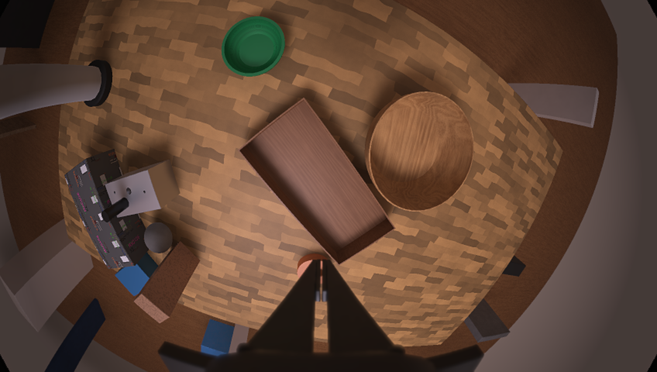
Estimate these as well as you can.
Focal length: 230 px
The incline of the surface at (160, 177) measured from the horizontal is 90 degrees.
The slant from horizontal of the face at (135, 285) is 0 degrees.
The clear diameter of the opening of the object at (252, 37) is 0.079 m.
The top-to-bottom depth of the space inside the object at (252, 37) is 0.027 m.
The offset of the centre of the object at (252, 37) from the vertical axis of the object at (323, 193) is 0.226 m.
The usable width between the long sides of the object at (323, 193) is 0.108 m.
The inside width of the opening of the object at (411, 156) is 0.163 m.
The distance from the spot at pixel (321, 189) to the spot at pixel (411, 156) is 0.156 m.
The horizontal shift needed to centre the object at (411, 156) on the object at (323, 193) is 0.150 m.
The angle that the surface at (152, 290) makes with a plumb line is 0 degrees.
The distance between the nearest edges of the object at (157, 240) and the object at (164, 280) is 0.007 m.
